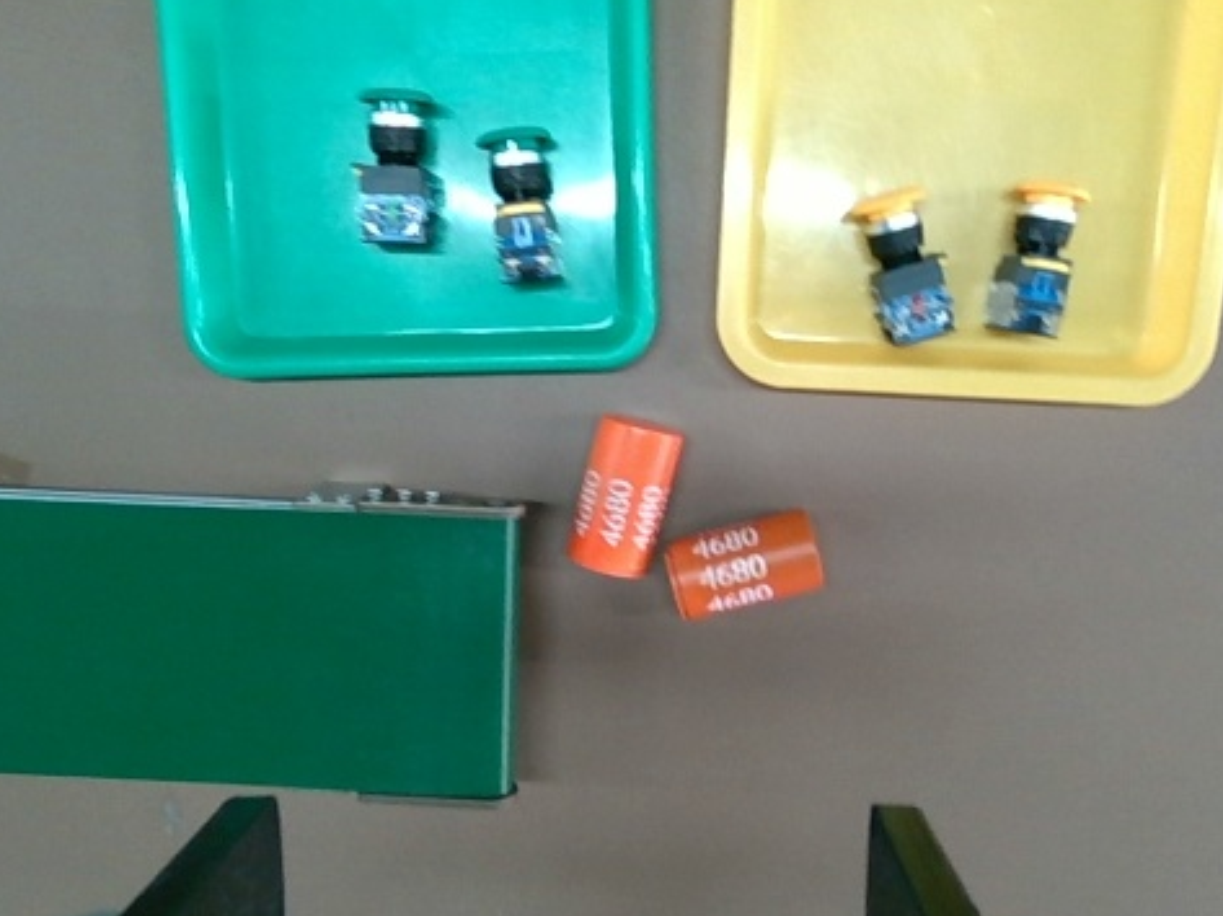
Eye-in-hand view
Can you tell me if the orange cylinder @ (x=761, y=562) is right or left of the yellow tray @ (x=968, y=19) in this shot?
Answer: Left
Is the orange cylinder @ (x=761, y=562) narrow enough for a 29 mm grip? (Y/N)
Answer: N
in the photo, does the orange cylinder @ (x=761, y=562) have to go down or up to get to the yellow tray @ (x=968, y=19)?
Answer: Up
